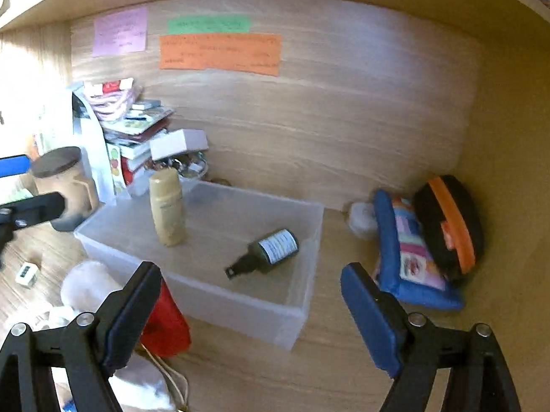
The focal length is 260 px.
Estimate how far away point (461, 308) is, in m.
0.225
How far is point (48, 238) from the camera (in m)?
0.329
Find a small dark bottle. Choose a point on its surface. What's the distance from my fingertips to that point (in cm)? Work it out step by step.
Where the fingertips would meet: at (251, 273), depth: about 12.9 cm
Small dark bottle: at (278, 246), depth: about 30.0 cm
Ahead = object depth - fingertip depth = 30.0 - 12.9 = 17.1 cm
Right of the fingertips: about 3.2 cm
Down from the fingertips: about 1.6 cm
Distance = sqrt(ahead^2 + right^2 + down^2) = sqrt(17.1^2 + 3.2^2 + 1.6^2) = 17.5 cm
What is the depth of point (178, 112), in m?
0.434
